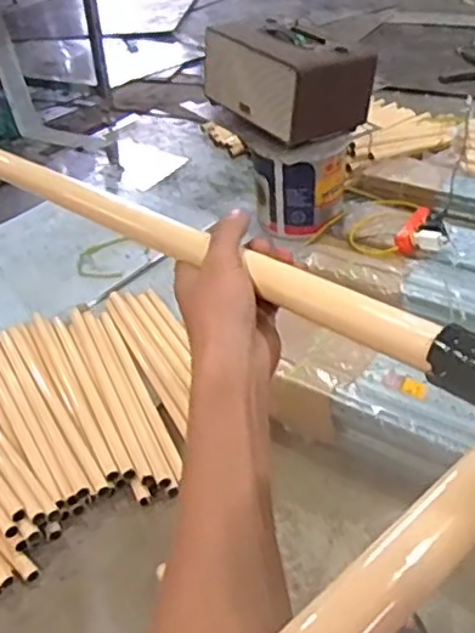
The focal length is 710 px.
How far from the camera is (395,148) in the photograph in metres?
2.289

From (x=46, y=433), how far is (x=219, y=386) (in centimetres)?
111.4

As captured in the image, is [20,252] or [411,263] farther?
[20,252]

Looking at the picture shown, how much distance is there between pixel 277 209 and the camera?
2.003 meters

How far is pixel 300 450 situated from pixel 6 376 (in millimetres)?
678

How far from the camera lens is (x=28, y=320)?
5.659 ft

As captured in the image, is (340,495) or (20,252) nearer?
(340,495)

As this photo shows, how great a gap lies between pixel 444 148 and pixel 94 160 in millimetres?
1245

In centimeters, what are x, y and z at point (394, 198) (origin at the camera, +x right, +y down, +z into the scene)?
(48.1, -36.3, 214.6)

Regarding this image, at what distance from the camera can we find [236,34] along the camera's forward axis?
1.735 m

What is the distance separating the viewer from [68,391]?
61.19 inches

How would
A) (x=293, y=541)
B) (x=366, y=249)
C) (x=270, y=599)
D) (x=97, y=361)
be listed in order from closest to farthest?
(x=270, y=599) < (x=293, y=541) < (x=97, y=361) < (x=366, y=249)

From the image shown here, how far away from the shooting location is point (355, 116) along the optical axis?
180.1 cm

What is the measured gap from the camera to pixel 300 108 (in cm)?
169.6

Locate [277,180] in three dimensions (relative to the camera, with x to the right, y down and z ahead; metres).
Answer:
(0.111, -0.378, 1.933)

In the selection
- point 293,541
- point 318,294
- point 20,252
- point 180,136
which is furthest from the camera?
point 180,136

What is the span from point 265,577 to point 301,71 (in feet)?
4.809

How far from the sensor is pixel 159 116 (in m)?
2.782

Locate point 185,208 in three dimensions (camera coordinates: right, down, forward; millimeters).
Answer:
(-166, -346, 2231)

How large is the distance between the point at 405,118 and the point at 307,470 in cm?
151.4

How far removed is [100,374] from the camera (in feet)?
5.221

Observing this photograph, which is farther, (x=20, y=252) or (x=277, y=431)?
(x=20, y=252)

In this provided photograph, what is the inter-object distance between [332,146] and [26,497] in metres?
1.145
